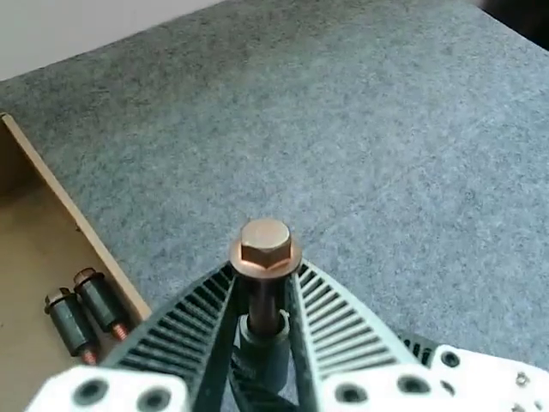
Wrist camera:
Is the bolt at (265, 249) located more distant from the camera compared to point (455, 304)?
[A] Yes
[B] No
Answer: [B] No
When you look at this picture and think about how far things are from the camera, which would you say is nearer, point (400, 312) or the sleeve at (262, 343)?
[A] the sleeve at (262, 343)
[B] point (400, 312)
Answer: [A] the sleeve at (262, 343)
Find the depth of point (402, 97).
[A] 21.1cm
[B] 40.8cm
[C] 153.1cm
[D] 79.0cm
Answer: [B] 40.8cm
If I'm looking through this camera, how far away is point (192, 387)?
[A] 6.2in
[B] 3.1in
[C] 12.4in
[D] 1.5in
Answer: [B] 3.1in
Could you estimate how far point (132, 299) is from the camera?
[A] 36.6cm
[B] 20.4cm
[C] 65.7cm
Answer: [B] 20.4cm
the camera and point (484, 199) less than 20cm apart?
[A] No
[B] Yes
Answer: [A] No
